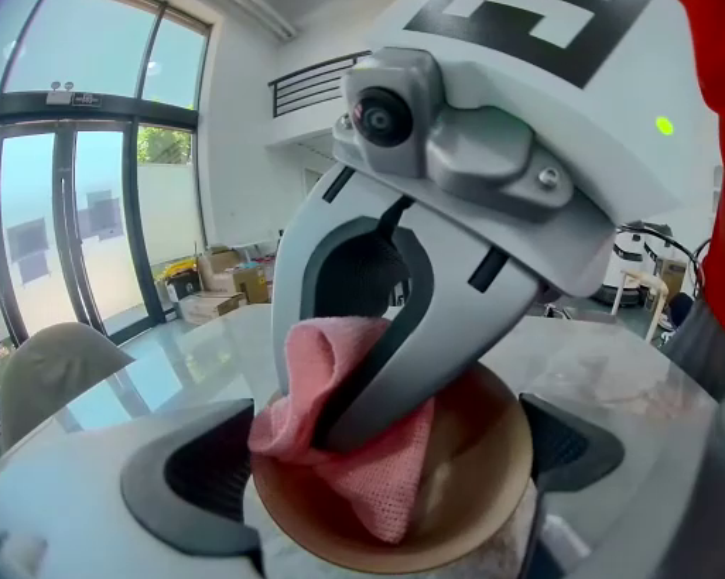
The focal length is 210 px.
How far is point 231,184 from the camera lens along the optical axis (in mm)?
2748

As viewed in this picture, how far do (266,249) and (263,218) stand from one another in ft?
2.136

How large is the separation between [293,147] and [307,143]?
0.319 metres

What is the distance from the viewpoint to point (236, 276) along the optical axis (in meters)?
2.305

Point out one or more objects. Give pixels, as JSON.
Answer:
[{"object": "wooden bowl", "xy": [476, 485]}]

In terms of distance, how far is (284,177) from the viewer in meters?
3.834

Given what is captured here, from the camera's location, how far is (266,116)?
306.0 cm

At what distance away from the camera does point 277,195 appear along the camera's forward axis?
147.15 inches

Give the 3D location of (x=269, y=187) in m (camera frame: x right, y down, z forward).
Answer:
(-1.680, -1.811, 3.493)

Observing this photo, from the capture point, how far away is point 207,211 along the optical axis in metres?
2.562

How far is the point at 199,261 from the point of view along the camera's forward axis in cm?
236.1

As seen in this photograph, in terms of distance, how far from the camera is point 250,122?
9.170 ft

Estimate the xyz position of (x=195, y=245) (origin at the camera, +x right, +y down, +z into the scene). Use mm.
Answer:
(-2313, -619, 2573)
